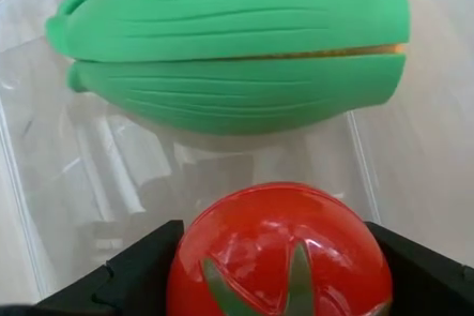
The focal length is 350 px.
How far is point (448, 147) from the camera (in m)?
0.13
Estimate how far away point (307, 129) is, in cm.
12.6
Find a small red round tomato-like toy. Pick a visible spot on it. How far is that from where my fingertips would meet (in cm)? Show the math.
Where the fingertips would meet: at (277, 240), depth ≈ 11.0 cm
Small red round tomato-like toy: at (279, 289), depth ≈ 6.7 cm
Forward = object depth - fingertip depth = 6.7 - 11.0 = -4.3 cm
Right of the fingertips ≈ -0.3 cm
Down from the fingertips ≈ 0.2 cm
Total distance = √(forward² + right² + down²) = √((-4.3)² + (-0.3)² + 0.2²) = 4.3 cm
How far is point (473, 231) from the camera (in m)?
0.13
